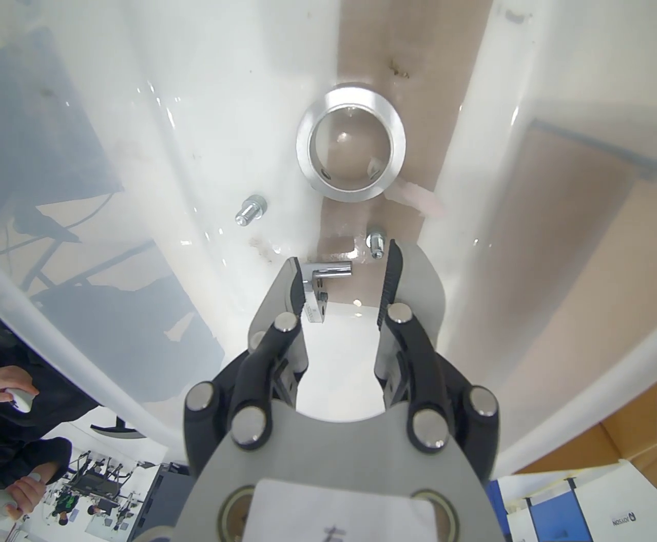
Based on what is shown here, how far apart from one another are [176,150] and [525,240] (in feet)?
0.616

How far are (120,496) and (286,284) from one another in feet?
22.836

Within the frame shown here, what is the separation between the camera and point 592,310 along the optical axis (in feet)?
0.269

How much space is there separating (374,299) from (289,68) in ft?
0.495

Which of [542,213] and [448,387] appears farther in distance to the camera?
[542,213]

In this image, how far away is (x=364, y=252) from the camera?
0.161m

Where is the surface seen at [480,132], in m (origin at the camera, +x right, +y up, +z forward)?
(0.067, 0.061, 0.116)

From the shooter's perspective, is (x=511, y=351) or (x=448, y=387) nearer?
(x=448, y=387)

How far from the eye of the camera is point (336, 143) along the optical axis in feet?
0.394

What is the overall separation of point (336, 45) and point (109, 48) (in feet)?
0.335

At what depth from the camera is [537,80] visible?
0.101m

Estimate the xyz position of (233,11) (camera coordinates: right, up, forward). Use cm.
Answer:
(-4.4, 10.1, 9.1)

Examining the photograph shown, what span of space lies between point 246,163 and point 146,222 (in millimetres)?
85

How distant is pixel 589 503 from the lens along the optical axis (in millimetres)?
2648

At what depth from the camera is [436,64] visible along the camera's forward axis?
101mm

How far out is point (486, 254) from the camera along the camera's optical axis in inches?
5.99

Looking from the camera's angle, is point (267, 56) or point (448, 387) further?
point (267, 56)

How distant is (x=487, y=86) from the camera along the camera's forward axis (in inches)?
4.11

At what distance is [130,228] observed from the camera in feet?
0.511

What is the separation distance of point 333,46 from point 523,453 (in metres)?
0.204

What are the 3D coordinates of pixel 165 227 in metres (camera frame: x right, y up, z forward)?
(-0.115, 0.022, 0.155)

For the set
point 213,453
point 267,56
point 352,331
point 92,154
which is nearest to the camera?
point 213,453

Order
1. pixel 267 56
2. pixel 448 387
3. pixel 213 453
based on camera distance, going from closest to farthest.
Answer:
pixel 213 453 < pixel 448 387 < pixel 267 56
